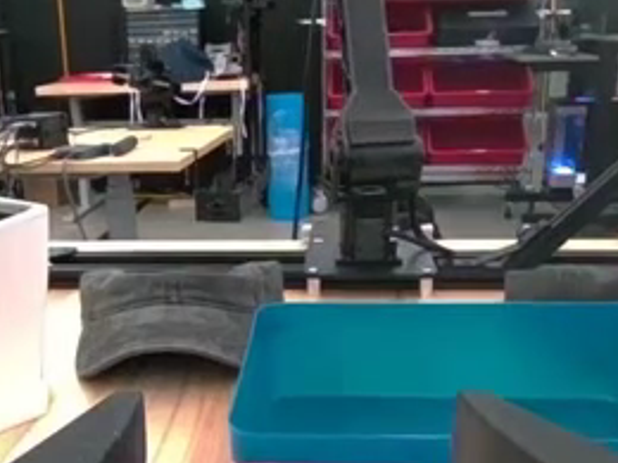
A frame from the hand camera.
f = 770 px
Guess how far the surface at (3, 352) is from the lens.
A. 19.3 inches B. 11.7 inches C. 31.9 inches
A.
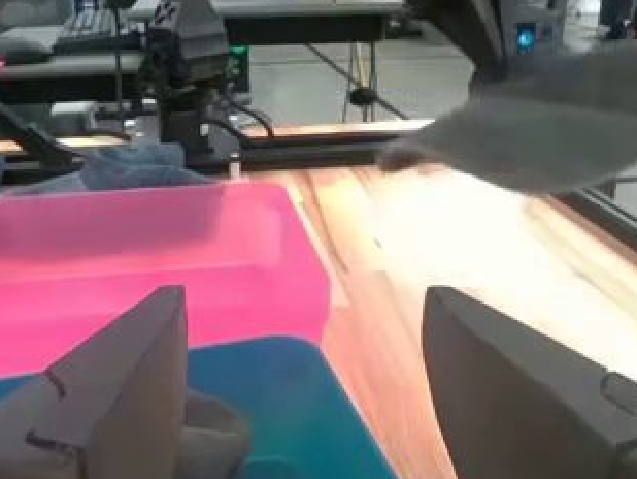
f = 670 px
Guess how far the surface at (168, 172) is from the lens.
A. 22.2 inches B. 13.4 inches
A.
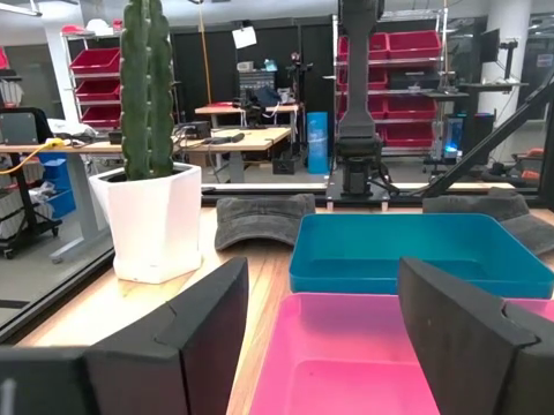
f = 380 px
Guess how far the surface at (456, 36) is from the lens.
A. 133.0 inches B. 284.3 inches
A.
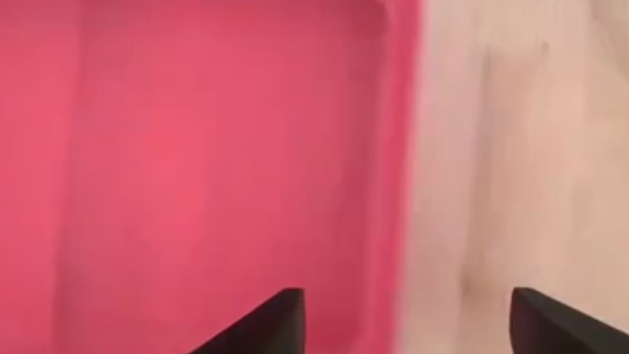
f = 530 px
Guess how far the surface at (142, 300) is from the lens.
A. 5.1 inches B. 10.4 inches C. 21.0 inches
B.
